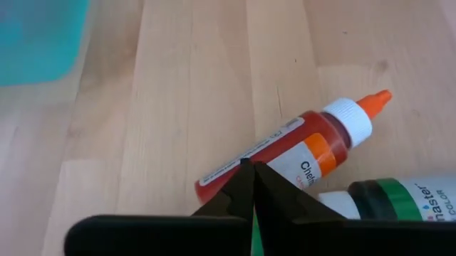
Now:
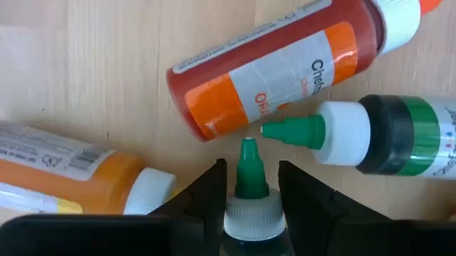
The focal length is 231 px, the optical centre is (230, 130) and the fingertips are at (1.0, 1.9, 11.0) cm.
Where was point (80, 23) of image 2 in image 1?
[131, 152]
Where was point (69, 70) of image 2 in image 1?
[120, 185]
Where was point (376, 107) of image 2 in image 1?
[361, 192]
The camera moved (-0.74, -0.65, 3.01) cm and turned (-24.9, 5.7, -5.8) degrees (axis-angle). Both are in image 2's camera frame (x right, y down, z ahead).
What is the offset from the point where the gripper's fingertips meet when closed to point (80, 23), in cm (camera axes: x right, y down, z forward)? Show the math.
Match in image 1: (131, 152)
Lens distortion: small, but the point shifts too little to triangulate reliably
Estimated depth ≈ 11.2 cm
Right of the camera = (x - centre x) * depth / focal length = (80 - 230) * 11.2 / 231 = -7.3 cm
Down from the camera = (y - centre y) * depth / focal length = (23 - 130) * 11.2 / 231 = -5.2 cm
Offset = (right, down, depth) - fingertips = (-7.3, -5.2, 11.2) - (1.0, 1.9, 11.0) = (-8.3, -7.1, 0.2) cm
Between the fingers? no
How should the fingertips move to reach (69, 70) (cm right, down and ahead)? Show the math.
Match in image 1: (120, 185)
Lens distortion: small
Without the rotation = (120, 185) rotated by (24.9, -5.7, 5.8) degrees = (90, 70)
Disparity in x = 90 - 69 = 21 px
Pixels from centre = 90 - 230 = -140 px
Depth = (focal length * move right - pixels from centre * move ahead) / disparity = (231 * (-0.74) - (-140) * 3.01) / 21 = (-170.94 - (-421.4)) / 21 = 250.46 / 21 = 11.9 cm
Right of the camera ≈ -8.4 cm
Down from the camera ≈ -3.2 cm
Offset = (right, down, depth) - fingertips = (-8.4, -3.2, 11.9) - (1.0, 1.9, 11.0) = (-9.4, -5.1, 0.9) cm
Between the fingers? no
